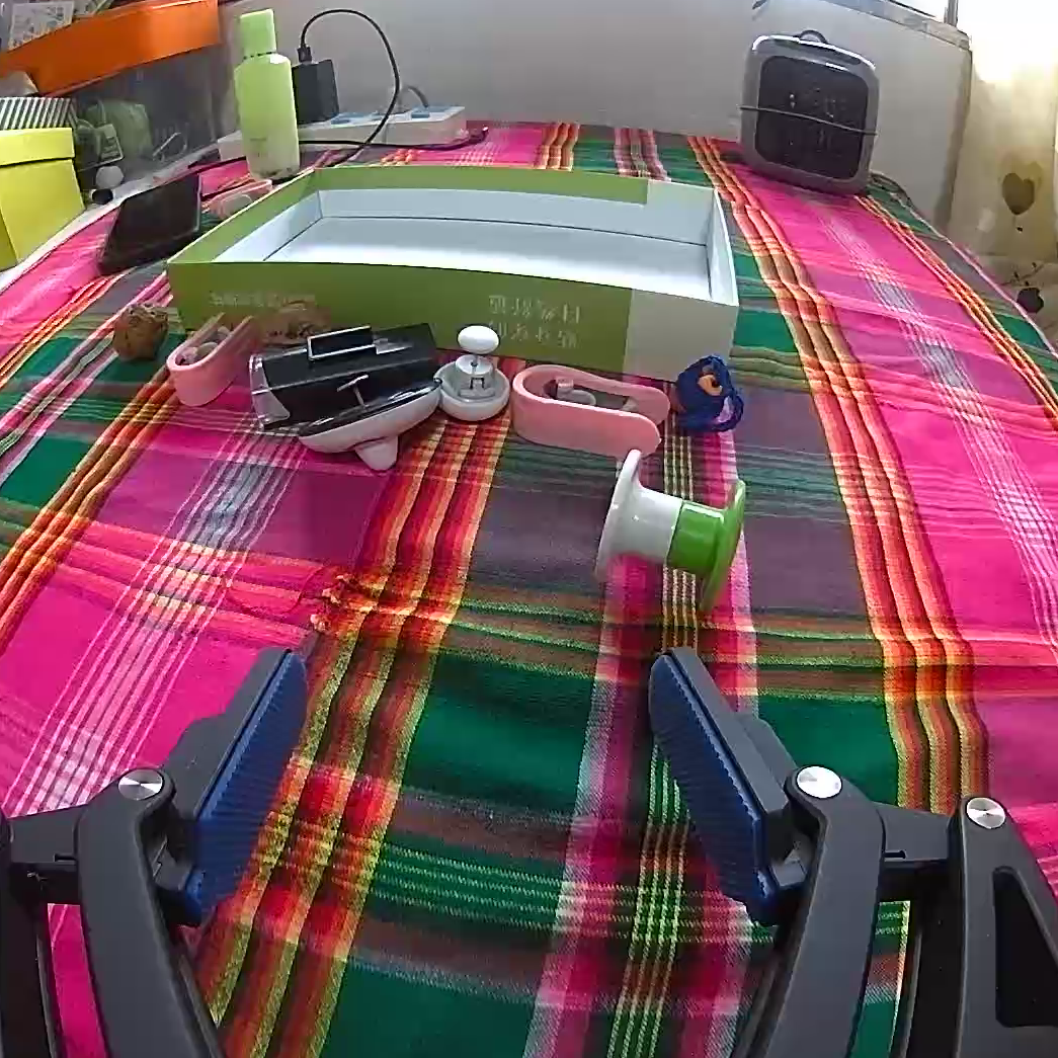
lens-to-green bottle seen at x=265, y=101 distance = 42.0 cm
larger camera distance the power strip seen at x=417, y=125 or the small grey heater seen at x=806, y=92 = The power strip
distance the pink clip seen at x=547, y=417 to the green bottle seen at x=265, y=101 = 42.9 cm
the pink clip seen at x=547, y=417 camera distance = 19.0 cm
